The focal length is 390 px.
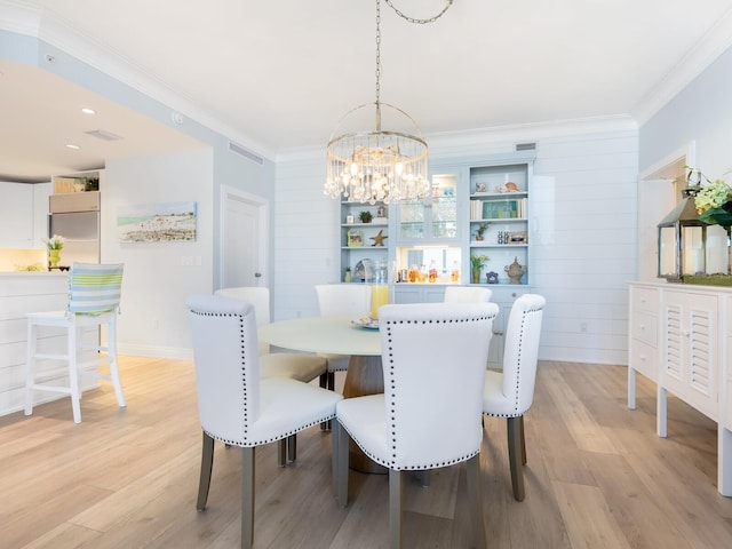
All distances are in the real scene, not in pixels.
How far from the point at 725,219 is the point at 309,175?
170 inches

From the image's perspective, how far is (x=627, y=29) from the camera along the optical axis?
2.67 meters

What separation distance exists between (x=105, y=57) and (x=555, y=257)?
455 cm

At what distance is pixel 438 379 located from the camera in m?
1.21

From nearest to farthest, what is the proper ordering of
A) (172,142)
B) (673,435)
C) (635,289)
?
(673,435), (635,289), (172,142)

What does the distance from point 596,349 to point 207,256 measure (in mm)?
4365

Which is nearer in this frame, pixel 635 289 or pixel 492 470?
pixel 492 470

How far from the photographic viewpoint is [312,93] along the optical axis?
143 inches

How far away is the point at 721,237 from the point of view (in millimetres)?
2660

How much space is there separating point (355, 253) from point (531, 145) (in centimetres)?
244

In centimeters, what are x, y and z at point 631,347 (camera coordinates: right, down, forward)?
(195, 53, 287)

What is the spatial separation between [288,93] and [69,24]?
5.32 ft

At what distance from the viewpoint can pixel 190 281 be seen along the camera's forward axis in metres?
4.43

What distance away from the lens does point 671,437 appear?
2.34 m

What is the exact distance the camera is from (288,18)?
2566 millimetres

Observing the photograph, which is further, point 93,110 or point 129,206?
point 129,206

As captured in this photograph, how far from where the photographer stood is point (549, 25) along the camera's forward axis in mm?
2629

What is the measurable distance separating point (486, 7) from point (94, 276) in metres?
3.14

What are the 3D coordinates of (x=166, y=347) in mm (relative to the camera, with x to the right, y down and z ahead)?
(-2285, 832, 4488)

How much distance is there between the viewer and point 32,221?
592 centimetres

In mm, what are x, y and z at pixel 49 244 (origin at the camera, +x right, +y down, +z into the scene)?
(-2978, -285, 3691)

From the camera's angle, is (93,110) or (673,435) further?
(93,110)

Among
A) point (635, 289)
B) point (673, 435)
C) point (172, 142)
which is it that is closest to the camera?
point (673, 435)
